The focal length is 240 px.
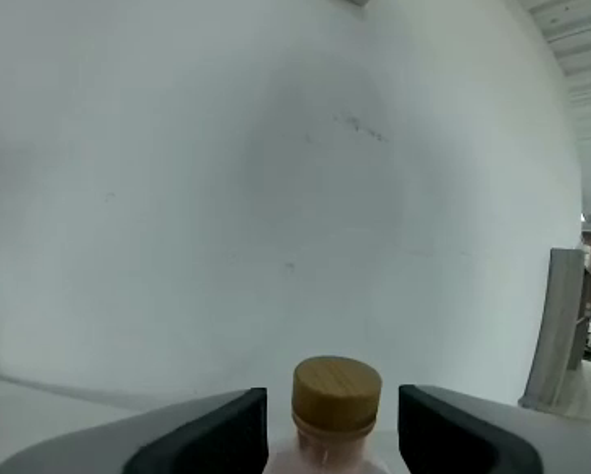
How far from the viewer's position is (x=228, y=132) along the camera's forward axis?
0.795ft

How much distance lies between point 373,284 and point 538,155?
0.83 meters

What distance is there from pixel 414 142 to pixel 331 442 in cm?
38.7

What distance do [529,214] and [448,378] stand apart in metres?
0.55

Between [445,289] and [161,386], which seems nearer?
[161,386]

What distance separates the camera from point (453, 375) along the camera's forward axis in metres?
0.38

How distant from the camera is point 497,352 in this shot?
0.45m

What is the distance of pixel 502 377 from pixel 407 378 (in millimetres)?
464

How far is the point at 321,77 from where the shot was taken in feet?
0.93

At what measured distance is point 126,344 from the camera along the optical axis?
19.7 centimetres

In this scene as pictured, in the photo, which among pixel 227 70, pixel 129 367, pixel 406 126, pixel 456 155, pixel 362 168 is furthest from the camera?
pixel 456 155

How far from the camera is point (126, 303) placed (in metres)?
0.20

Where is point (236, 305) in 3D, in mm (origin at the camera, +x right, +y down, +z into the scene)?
(-59, 67, 238)

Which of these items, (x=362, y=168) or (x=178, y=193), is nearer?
(x=178, y=193)

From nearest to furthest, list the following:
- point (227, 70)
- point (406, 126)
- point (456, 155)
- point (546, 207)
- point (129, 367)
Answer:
point (129, 367), point (227, 70), point (406, 126), point (456, 155), point (546, 207)

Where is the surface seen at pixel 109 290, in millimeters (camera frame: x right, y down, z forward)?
(-168, 43, 196)

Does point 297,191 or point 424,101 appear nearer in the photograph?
point 297,191

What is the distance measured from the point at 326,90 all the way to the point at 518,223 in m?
0.59

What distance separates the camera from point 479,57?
442mm

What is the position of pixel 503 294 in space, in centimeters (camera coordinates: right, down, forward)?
(50.0, 12.7, 45.5)

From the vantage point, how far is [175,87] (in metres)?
0.22

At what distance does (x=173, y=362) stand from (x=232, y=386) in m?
0.07

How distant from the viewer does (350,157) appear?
0.29m
